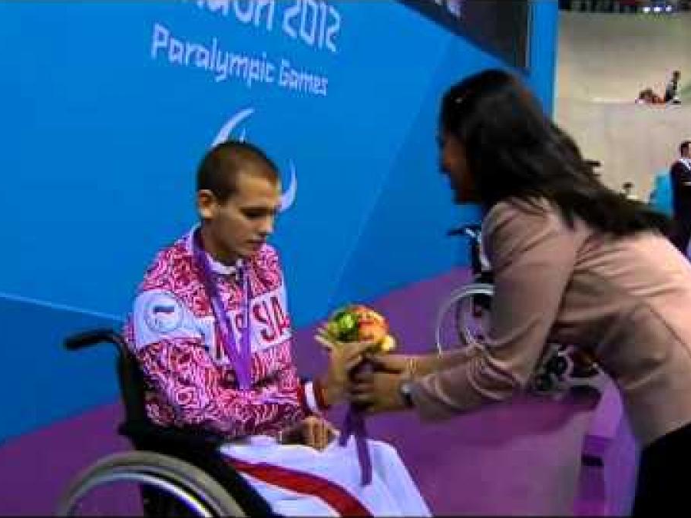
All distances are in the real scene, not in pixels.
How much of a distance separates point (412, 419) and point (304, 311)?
4.24 feet

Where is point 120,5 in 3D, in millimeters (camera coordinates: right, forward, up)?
(-732, 2822, 827)

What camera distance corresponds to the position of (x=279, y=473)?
157 cm

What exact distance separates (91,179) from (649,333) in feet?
6.48

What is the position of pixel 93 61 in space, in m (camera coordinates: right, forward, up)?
(-0.80, 2.73, 0.62)

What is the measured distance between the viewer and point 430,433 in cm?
293

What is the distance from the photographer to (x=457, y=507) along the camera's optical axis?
1922 mm

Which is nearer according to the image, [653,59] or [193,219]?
[193,219]

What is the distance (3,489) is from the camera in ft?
7.36

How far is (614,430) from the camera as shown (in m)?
2.42

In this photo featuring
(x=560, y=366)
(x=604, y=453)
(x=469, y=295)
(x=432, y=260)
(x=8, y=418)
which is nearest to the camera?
(x=604, y=453)

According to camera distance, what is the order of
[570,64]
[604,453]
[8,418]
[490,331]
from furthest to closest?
1. [570,64]
2. [8,418]
3. [604,453]
4. [490,331]

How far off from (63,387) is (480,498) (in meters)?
1.45

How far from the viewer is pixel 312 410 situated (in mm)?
1756

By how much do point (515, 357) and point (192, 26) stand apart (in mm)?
2240

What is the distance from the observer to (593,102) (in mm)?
16648

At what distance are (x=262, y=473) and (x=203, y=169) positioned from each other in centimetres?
59

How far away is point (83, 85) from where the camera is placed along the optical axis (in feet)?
8.87

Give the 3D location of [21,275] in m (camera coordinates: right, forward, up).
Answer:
(-0.95, 2.55, -0.05)

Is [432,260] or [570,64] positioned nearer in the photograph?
[432,260]

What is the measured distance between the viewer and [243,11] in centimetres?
347

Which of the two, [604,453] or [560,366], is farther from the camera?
[560,366]

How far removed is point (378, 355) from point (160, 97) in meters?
1.78
